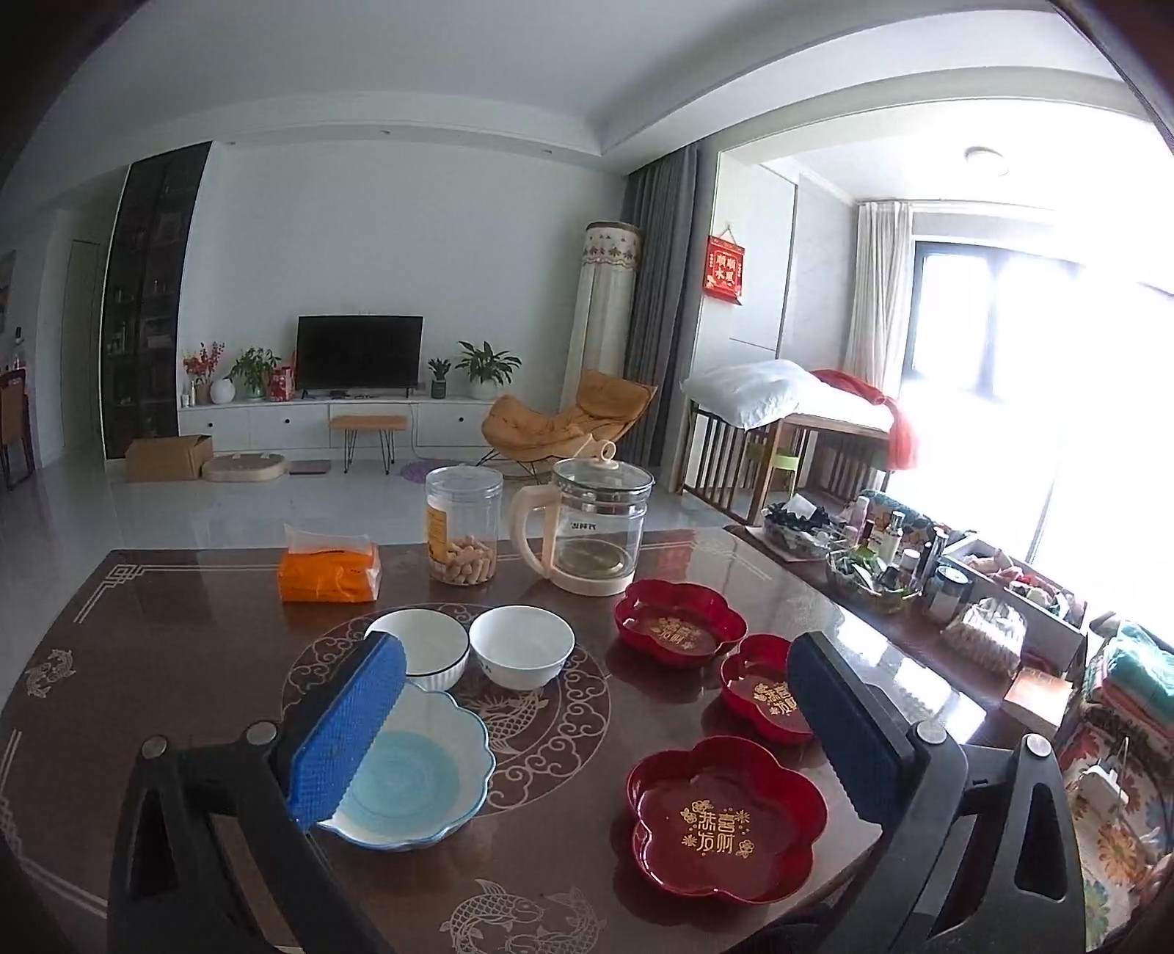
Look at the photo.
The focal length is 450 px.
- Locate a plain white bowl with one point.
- column 523, row 646
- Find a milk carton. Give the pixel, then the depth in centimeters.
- This image doesn't seem to have a milk carton in it.
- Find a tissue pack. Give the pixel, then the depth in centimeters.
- column 331, row 573, 53.4 centimeters
